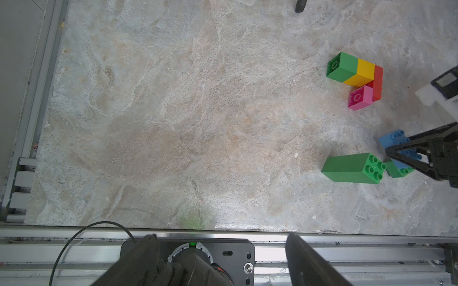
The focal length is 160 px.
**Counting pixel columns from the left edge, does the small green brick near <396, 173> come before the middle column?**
no

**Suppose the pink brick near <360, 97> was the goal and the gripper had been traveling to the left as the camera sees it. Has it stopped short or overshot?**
overshot

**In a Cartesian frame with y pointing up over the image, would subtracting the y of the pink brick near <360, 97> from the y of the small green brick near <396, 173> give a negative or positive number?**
negative

